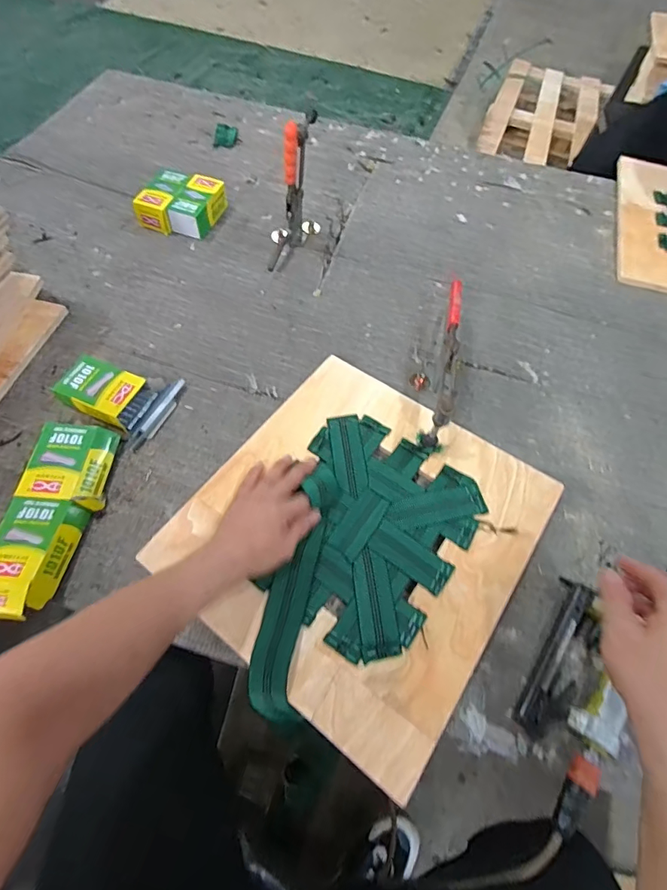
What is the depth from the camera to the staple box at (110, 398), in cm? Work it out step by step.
Edges: (65, 373), (147, 409)
Physical size parallel to the image plane ~ 13.3 cm
Size in the image = sqrt((147 - 65)**2 + (409 - 373)**2) = 90 px
Focal length ~ 440 px
Distance = focal length * physical size / size in the image = 440 * 13.3 / 90 = 65.0 cm
